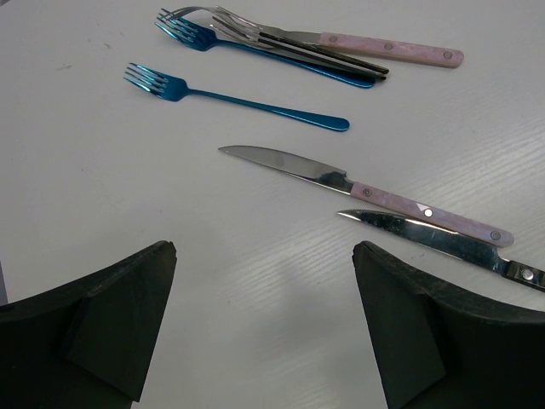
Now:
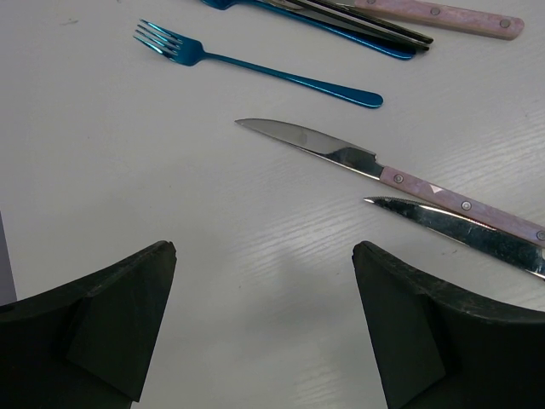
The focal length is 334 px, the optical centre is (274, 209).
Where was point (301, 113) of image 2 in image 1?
[278, 139]
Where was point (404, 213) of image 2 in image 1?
[375, 223]
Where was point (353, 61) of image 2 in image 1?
[321, 91]
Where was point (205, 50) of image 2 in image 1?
[189, 87]
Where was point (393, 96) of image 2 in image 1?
[359, 120]
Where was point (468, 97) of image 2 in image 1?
[423, 118]
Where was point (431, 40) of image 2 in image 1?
[387, 71]
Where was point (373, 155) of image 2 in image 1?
[343, 173]
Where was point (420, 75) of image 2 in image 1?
[380, 101]
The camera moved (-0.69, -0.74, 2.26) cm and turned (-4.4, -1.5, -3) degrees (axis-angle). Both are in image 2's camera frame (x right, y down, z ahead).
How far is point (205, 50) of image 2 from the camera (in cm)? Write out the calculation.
Match in image 1: (189, 87)
Lens distortion: small
Corrected for the turn = (189, 87) rotated by (4.4, 1.5, 3) degrees = (203, 54)
Parallax in y = 54 - 50 = 4 px, too small to triangulate
Estimated depth: about 28.4 cm
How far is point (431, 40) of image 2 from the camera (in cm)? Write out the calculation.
Match in image 1: (387, 71)
Lens distortion: small
Corrected for the turn = (387, 71) rotated by (4.4, 1.5, 3) degrees = (409, 45)
Parallax in x = 409 - 431 = -22 px
Pixels from centre = 409 - 274 = 135 px
Depth = (focal length * move right - pixels from centre * move ahead) / parallax = (334 * (-0.69) - 135 * 2.26) / (-22) = (-230.46 - 305.1) / (-22) = -535.56 / (-22) = 24.3 cm
